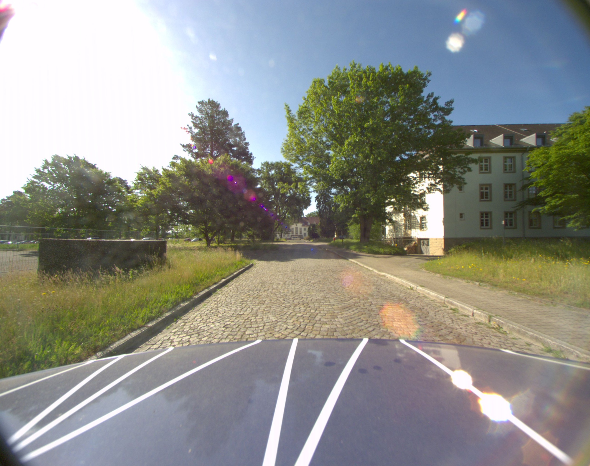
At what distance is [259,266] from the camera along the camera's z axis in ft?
39.6

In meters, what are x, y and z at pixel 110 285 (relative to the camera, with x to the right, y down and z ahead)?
(-4.22, 1.14, 4.72)

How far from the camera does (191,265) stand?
8.46 metres

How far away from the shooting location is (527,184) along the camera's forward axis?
2584cm

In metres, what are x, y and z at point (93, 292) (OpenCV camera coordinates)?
(-4.27, 1.20, 4.37)

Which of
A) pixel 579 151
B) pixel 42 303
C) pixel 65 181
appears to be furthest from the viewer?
pixel 65 181

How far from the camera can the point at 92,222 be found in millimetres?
24532

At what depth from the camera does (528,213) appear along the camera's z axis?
84.7ft

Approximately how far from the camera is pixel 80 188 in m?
23.4

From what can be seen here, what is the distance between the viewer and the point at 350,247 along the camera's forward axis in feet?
68.1

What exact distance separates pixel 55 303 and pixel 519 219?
39.1m

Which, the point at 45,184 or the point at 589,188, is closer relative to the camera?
the point at 589,188

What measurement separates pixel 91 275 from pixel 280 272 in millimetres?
6186

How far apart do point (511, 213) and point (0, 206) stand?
140 meters

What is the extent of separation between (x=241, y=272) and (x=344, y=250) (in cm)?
1361

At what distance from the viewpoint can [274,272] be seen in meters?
9.73

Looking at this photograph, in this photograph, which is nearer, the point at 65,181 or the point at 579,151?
the point at 579,151

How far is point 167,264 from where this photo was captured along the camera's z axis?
25.2ft

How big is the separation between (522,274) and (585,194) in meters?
21.2

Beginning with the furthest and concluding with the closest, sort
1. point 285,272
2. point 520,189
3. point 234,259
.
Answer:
point 520,189
point 234,259
point 285,272

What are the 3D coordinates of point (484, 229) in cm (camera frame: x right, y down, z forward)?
(2353, -70, 2584)

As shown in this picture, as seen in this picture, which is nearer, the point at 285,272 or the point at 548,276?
the point at 548,276

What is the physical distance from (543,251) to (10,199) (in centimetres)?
13139
